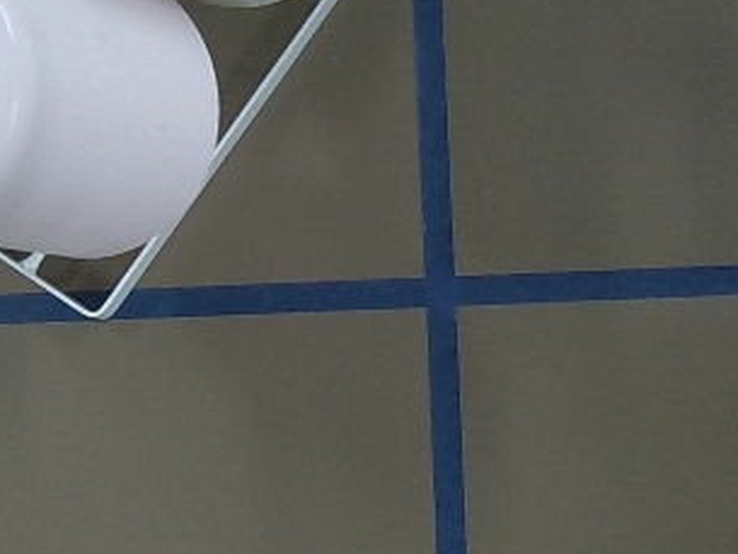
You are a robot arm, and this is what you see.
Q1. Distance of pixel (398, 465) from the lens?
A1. 37 centimeters

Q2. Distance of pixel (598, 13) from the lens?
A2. 38 centimeters

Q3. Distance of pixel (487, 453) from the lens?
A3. 37 centimeters

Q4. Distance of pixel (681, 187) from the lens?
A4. 38 centimeters

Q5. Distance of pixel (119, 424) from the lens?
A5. 37 centimeters

